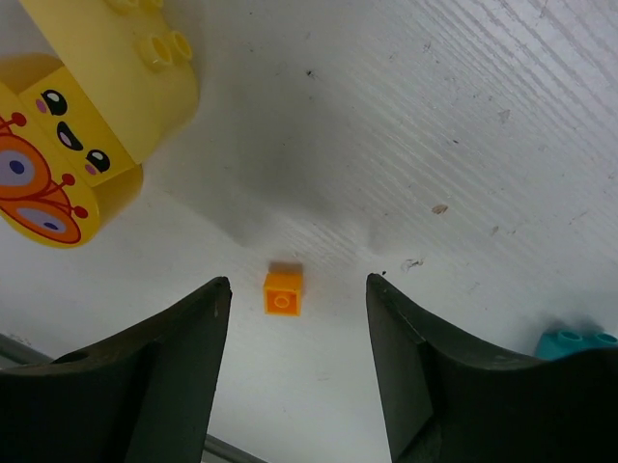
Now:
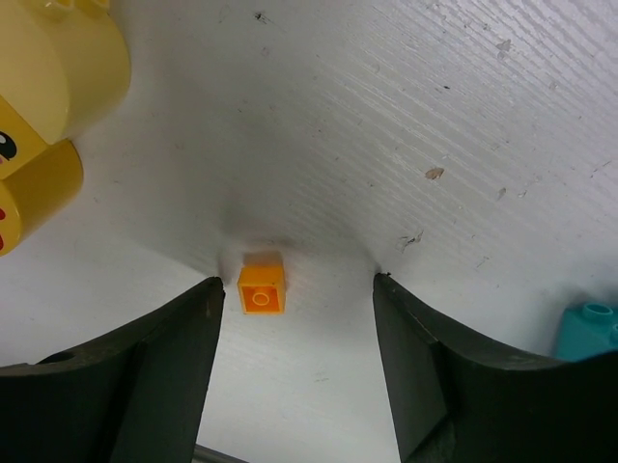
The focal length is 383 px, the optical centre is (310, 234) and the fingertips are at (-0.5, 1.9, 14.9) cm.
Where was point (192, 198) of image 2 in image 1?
[233, 211]
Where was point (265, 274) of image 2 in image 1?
[287, 281]
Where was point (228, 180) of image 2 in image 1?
[265, 199]
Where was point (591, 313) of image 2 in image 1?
[564, 339]
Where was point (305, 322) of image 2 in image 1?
[316, 326]
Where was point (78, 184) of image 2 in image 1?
[138, 191]
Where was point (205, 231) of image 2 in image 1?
[240, 240]
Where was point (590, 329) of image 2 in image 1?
[561, 352]
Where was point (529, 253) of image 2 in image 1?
[515, 282]
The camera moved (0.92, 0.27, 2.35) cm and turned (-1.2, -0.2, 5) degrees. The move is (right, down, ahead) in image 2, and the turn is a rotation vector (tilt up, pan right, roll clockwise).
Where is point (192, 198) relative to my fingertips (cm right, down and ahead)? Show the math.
Same point in image 1: (233, 211)
Lens distortion: small
With the camera's turn undone = (233, 211) rotated by (1.2, 0.2, -5) degrees = (232, 210)
Shift in x = 232 - 192 = 40 px
Pixels from centre = 232 - 310 = -78 px
Depth = (focal length · move right - pixels from centre · move ahead) / shift = (383 · 0.92 - (-78) · 2.35) / 40 = (352.36 - (-183.3)) / 40 = 535.66 / 40 = 13.4 cm
Right of the camera = (x - centre x) · depth / focal length = (192 - 310) · 13.4 / 383 = -4.1 cm
Down from the camera = (y - centre y) · depth / focal length = (198 - 234) · 13.4 / 383 = -1.3 cm
From the fingertips = (right, down, depth) - fingertips = (-4.1, -1.3, 13.4) - (-0.5, 1.9, 14.9) = (-3.6, -3.2, -1.5) cm
Is that point where the fingertips would close? no
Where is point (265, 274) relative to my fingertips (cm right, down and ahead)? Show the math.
Same point in image 1: (287, 281)
Lens distortion: small
With the camera's turn undone = (287, 281) rotated by (1.2, 0.2, -5) degrees = (292, 275)
Shift in x = 292 - 265 = 27 px
Pixels from centre = 292 - 310 = -18 px
Depth = (focal length · move right - pixels from centre · move ahead) / shift = (383 · 0.92 - (-18) · 2.35) / 27 = (352.36 - (-42.3)) / 27 = 394.66 / 27 = 14.6 cm
Right of the camera = (x - centre x) · depth / focal length = (265 - 310) · 14.6 / 383 = -1.7 cm
Down from the camera = (y - centre y) · depth / focal length = (274 - 234) · 14.6 / 383 = 1.5 cm
From the fingertips = (right, down, depth) - fingertips = (-1.7, 1.5, 14.6) - (-0.5, 1.9, 14.9) = (-1.2, -0.4, -0.3) cm
Is that point where the fingertips would close? yes
